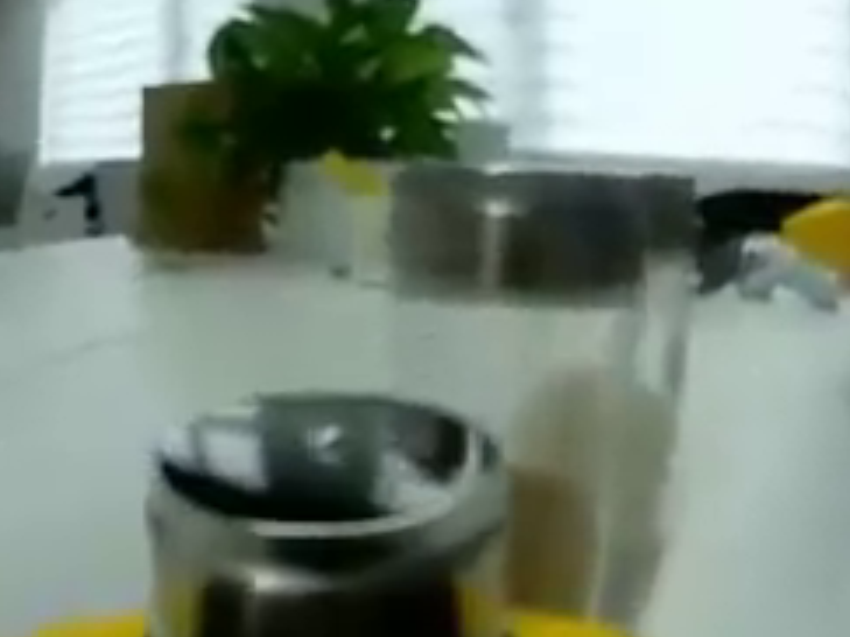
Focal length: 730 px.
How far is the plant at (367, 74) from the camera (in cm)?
95.0
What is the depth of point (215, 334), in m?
0.530
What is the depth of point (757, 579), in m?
0.189
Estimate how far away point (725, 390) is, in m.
0.381
